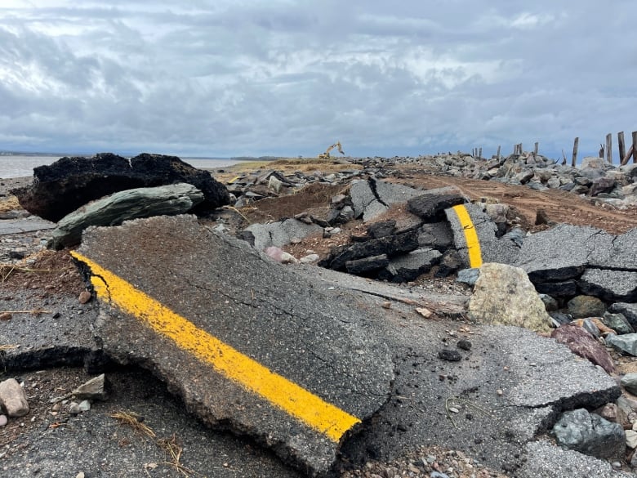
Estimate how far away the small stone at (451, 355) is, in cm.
347.1
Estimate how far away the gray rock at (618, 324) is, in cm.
453.9
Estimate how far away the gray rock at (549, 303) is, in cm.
518.0
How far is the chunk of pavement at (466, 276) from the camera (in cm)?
571.9
